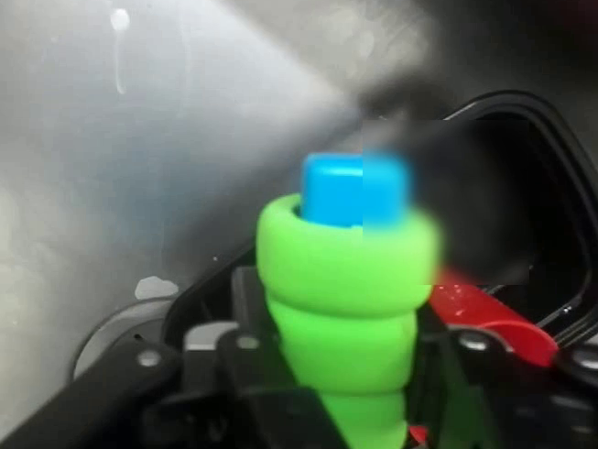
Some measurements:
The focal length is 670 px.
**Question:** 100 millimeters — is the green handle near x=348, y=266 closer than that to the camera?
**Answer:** Nope

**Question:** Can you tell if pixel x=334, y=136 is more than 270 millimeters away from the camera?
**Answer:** Yep

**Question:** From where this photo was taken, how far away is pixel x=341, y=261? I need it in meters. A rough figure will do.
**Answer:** Around 0.15 meters.

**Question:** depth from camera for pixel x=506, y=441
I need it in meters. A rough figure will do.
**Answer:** I'd estimate 0.10 meters.

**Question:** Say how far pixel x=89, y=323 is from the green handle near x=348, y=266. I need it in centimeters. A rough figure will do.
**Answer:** That's roughly 25 centimeters.

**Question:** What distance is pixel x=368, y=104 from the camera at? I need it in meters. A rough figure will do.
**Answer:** Roughly 0.35 meters.

